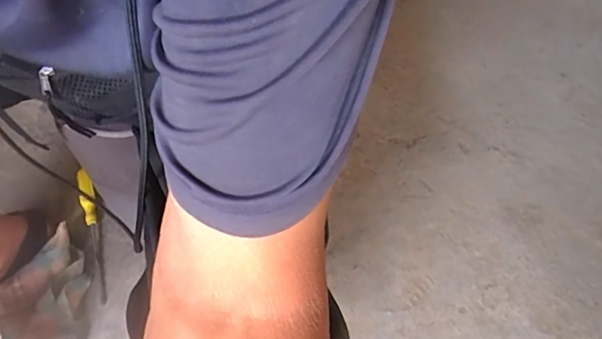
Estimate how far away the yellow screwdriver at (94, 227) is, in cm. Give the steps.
Opposite edges: (83, 168), (102, 304)
Real size parallel to the image plane ≈ 23.2 cm
Size in the image = √((102 − 83)² + (304 − 168)²) = 137 px
Focal length ≈ 460 px
Distance = focal length × real size ÷ size in the image = 460 × 23.2 ÷ 137 = 77.9 cm
